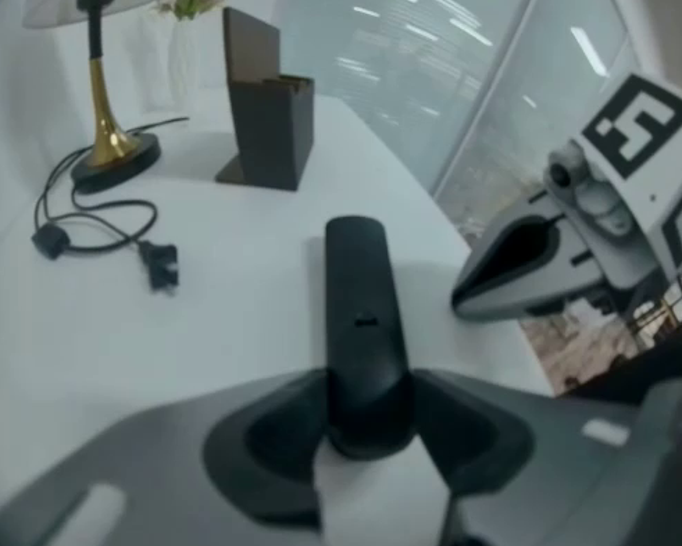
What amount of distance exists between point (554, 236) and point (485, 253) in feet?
0.169

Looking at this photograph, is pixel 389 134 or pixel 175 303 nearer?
pixel 175 303

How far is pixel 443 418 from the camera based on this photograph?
64 mm

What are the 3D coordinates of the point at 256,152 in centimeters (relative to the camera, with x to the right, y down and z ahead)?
(-8.3, -11.3, 17.8)

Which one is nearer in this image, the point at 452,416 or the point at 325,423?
the point at 452,416

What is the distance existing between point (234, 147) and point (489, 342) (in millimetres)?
383

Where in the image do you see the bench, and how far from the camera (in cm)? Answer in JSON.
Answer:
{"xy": [242, 316], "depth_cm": 12.3}

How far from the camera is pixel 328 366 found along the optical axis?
0.343 ft

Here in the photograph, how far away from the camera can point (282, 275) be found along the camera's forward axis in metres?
0.146

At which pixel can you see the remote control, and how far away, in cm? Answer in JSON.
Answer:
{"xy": [359, 302], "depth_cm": 11.4}

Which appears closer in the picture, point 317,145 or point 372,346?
point 372,346

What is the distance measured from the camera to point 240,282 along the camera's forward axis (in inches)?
5.37

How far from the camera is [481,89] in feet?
2.453

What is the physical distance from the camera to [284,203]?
198 millimetres

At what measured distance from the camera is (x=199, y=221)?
0.164 m

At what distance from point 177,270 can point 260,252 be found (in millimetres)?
59

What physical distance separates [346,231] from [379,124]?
1099 mm

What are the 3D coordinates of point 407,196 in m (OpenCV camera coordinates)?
(0.087, -0.102, 0.256)

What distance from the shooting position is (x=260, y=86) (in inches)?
5.18
